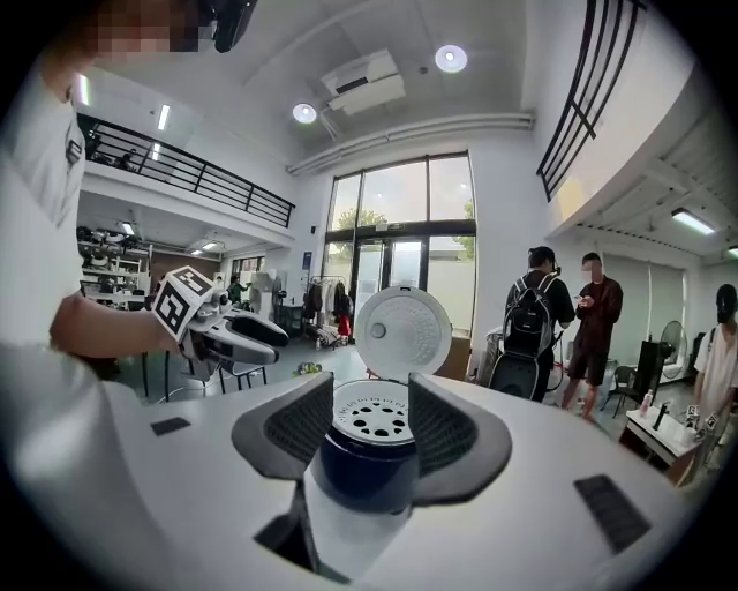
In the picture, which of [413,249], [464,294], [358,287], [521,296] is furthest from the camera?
[358,287]

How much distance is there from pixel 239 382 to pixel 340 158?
4.994m

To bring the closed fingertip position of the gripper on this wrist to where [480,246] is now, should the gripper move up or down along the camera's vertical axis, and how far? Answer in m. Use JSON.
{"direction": "up", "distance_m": 0.788}

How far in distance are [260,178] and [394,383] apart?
539.1 centimetres

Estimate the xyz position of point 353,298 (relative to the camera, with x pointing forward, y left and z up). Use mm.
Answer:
(3918, 358, -205)

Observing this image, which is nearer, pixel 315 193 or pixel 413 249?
pixel 413 249

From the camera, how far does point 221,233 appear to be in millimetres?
3930

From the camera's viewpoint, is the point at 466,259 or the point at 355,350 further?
the point at 355,350

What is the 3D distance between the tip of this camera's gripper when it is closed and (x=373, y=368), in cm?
40.6

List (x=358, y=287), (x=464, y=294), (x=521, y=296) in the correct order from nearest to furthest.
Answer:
(x=521, y=296) < (x=464, y=294) < (x=358, y=287)

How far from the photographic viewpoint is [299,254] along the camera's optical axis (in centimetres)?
445.9

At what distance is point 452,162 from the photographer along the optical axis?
3.127m

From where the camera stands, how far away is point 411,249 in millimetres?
3468

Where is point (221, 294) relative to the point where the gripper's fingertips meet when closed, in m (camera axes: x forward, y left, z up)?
(0.119, 0.224, 0.044)

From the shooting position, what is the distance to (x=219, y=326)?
19.7 centimetres

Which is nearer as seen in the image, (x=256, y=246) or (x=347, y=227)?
(x=347, y=227)

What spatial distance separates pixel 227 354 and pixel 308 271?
4.302 meters

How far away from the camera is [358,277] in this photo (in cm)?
396.1

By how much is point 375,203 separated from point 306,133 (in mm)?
3126

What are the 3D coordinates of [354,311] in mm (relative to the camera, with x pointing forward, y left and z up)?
(3930, 334, -495)

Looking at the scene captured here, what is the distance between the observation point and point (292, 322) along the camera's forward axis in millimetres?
4092

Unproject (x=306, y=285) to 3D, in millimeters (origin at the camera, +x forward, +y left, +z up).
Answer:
(4226, 1581, 91)

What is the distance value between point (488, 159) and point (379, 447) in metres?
4.328

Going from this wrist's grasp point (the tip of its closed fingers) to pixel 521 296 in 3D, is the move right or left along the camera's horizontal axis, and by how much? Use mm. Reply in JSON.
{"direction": "right", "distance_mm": 997}

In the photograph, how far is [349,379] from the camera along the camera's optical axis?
2.319 m

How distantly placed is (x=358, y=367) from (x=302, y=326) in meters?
1.967

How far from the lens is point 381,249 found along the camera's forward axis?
12.270ft
